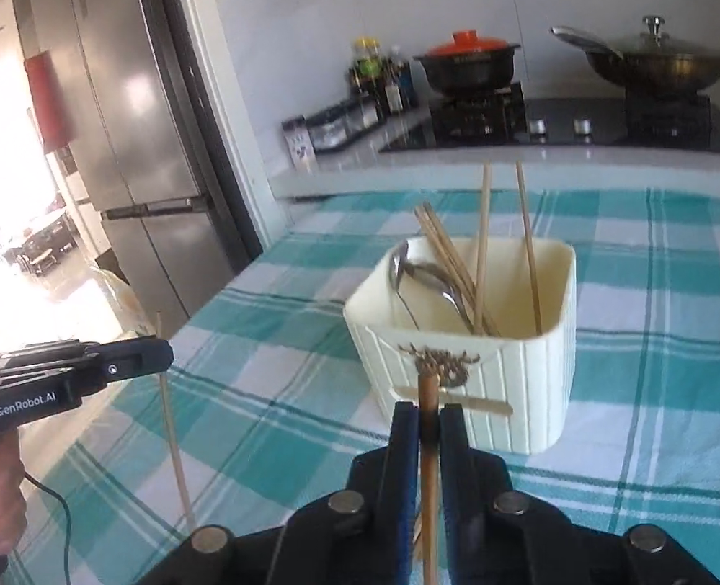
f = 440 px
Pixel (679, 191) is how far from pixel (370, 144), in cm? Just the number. 68.5
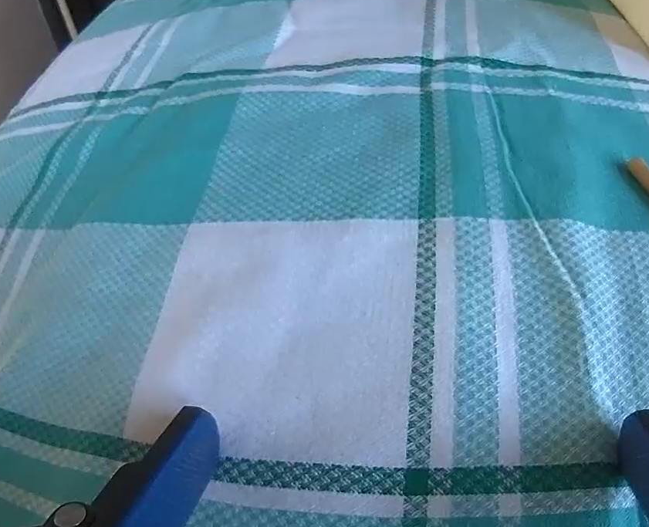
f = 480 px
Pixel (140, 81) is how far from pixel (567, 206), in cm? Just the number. 21.8
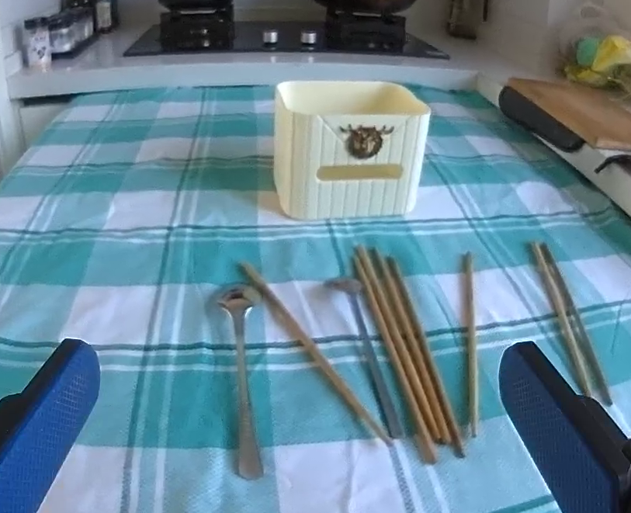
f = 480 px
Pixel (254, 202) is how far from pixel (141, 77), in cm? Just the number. 50.8
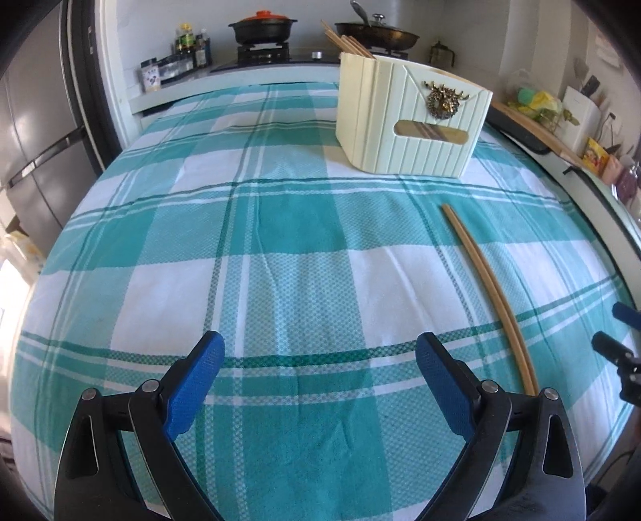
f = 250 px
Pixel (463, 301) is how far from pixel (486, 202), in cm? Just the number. 16.3
